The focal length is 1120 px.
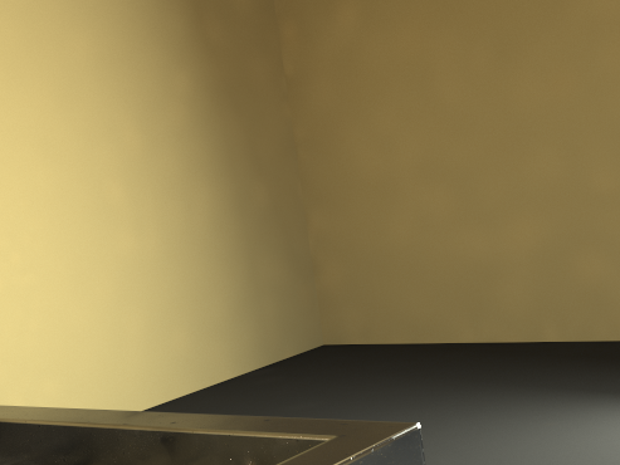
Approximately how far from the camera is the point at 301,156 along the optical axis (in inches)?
274

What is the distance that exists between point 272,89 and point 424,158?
42.1 inches

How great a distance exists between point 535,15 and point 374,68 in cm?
103

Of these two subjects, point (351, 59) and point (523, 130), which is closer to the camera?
point (523, 130)

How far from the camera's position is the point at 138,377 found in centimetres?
578

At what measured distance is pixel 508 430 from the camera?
14.5ft

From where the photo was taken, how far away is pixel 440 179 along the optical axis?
21.0 ft

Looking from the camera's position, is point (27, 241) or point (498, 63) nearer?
point (27, 241)

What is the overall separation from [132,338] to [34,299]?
666mm

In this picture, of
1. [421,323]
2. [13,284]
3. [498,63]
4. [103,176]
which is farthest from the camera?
[421,323]

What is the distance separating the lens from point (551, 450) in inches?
160

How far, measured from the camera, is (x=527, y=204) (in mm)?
6095

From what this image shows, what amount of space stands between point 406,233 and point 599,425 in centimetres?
243

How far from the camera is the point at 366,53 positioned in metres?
6.57

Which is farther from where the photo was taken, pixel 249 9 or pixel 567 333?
pixel 249 9

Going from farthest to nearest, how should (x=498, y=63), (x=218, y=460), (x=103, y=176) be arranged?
1. (x=498, y=63)
2. (x=103, y=176)
3. (x=218, y=460)

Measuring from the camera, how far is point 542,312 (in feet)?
20.1

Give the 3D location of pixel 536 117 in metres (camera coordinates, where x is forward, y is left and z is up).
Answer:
(6.00, -1.19, 0.60)

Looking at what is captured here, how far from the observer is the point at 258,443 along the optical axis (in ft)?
5.79

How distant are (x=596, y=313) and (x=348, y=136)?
180cm

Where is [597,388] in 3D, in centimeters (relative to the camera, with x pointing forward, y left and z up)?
(491, -125, -68)

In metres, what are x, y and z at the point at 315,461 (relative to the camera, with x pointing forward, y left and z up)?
(1.55, -0.01, -0.32)

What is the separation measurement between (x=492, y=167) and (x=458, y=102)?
0.41 meters
